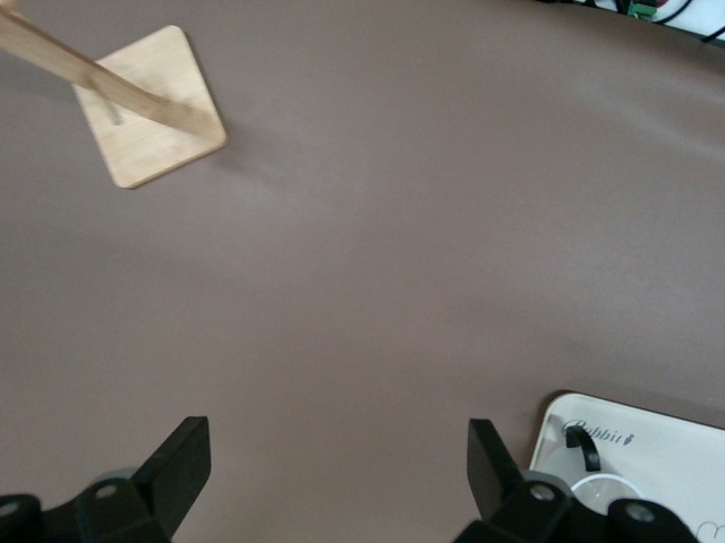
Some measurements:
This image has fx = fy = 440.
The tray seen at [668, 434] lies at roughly 21.4 inches from the camera.
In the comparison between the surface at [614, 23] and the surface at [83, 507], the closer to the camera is the surface at [83, 507].
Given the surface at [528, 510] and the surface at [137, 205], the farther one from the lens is the surface at [137, 205].
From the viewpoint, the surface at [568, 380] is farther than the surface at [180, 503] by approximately 16.7 inches.
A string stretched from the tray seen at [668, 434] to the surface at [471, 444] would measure 21.5 inches.
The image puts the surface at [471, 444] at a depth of 5.7 inches.
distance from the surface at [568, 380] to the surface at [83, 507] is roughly 22.0 inches
